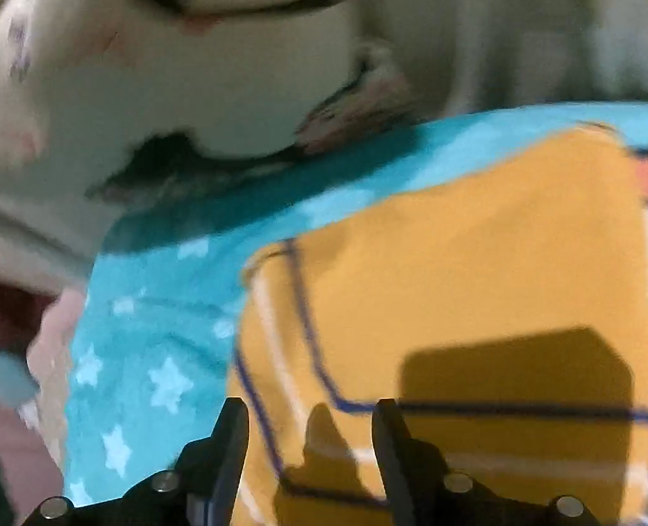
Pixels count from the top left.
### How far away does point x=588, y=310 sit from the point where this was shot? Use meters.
0.122 meters

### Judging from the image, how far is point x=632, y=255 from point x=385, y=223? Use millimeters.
119 millimeters

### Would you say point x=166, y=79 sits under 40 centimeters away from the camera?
yes

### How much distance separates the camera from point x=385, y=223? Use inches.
7.5 inches

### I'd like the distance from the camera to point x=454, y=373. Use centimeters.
14.1 centimeters

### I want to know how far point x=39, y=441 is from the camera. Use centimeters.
127.7 centimeters

